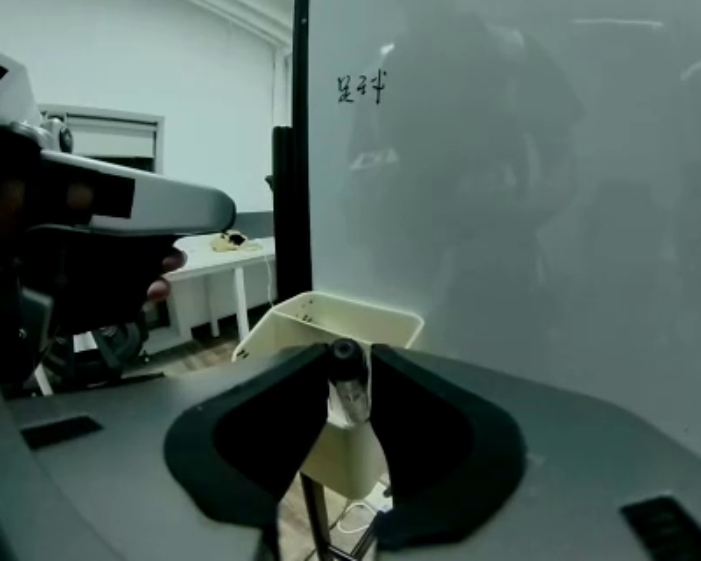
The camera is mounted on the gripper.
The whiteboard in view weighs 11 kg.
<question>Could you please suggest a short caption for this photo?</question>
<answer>Gripper near a whiteboard and cream bin</answer>
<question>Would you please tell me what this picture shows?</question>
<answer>A gripper with black jaws holds a small marker-like object in front of a cream bin beside a whiteboard with handwriting on it, while a hand and a white table are visible on the left.</answer>
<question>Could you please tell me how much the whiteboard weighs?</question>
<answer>11 kg</answer>
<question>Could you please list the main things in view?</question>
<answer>Whiteboard, cream bin, gripper jaws, marker-like object, hand, white table</answer>
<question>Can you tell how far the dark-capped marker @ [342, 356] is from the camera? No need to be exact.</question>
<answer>Close to 4 inches.</answer>
